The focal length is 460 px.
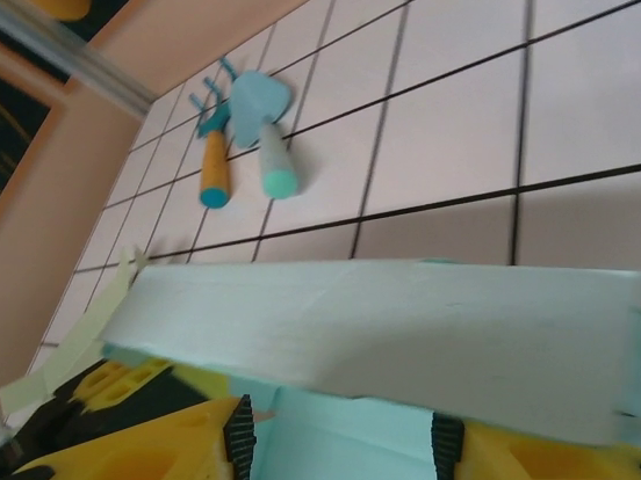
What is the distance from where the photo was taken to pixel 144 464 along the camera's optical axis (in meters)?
0.071

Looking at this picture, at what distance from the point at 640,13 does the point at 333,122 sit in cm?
20.5

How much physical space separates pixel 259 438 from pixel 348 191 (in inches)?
6.49

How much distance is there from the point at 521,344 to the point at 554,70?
215mm

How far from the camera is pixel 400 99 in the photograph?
1.049 feet

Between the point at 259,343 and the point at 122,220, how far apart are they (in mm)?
526

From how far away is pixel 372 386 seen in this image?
0.095 metres

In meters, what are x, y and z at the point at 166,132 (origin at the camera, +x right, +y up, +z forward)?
(-0.210, 0.146, 0.633)

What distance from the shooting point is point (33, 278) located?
0.649 metres

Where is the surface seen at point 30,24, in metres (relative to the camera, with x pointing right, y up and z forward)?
(-0.424, 0.315, 0.684)

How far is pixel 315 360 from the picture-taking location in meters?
0.110

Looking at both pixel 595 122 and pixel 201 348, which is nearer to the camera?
pixel 201 348

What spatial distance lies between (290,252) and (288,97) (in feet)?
0.543

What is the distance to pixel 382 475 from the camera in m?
0.204

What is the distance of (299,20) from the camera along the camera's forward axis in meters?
0.502

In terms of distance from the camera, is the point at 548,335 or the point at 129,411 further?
the point at 129,411

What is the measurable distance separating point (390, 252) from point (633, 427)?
0.141 m

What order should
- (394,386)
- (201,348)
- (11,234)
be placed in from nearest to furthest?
(394,386), (201,348), (11,234)

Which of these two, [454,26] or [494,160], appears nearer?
[494,160]

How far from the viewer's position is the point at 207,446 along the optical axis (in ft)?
0.227

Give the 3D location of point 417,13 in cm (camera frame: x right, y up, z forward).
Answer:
(7.5, 17.5, 35.3)

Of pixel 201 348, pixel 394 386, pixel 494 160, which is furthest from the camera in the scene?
pixel 494 160

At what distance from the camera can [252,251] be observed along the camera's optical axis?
358mm
